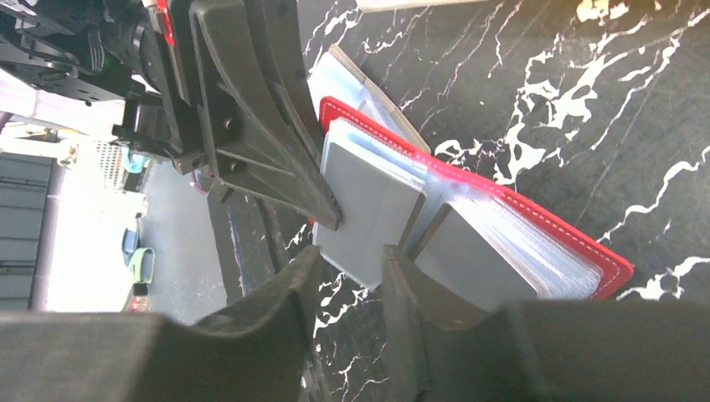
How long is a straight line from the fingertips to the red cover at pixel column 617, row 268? roughly 0.105m
